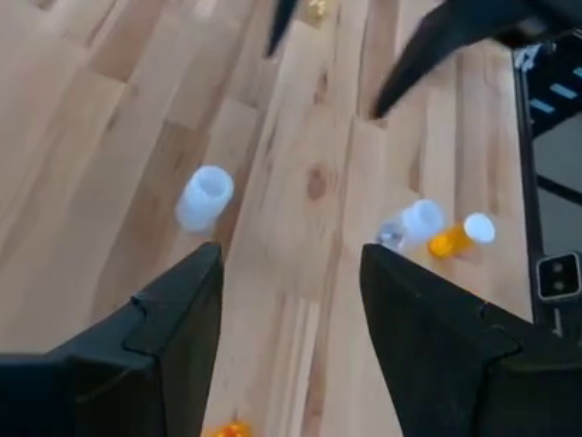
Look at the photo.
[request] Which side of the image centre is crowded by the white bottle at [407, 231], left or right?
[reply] right
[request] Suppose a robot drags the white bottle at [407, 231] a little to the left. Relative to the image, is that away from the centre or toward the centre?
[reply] toward the centre
